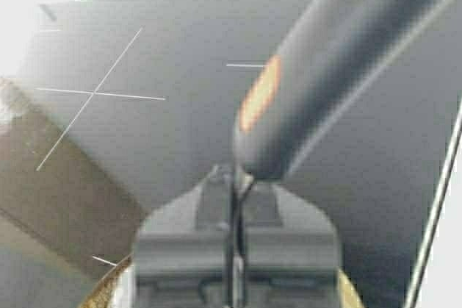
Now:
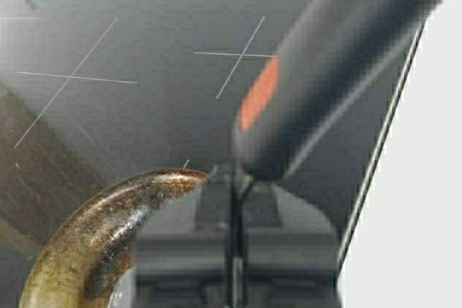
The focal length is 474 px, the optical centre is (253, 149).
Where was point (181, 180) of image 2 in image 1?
hidden
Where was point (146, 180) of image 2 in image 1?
hidden
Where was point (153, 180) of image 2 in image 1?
hidden
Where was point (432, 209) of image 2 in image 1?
out of view
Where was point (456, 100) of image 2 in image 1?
out of view
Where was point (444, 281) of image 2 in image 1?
out of view
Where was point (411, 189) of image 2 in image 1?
out of view
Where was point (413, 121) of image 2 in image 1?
out of view
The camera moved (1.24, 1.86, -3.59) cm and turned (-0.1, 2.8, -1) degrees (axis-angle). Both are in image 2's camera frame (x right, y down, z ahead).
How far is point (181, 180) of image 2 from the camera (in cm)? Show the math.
Same point in image 1: hidden, so can't triangulate
Depth by eye ≈ 38.6 cm
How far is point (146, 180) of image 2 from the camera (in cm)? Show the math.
Same point in image 1: hidden, so can't triangulate
Depth by eye ≈ 39.5 cm
